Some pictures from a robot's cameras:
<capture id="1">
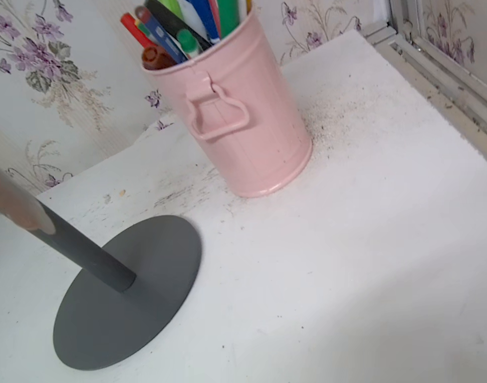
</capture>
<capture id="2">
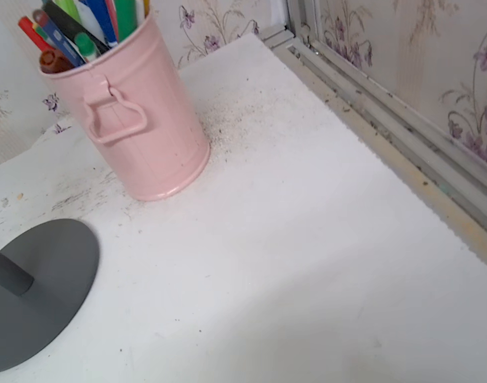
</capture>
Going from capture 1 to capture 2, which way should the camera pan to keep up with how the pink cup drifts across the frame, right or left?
Left

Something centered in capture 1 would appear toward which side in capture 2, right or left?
Left

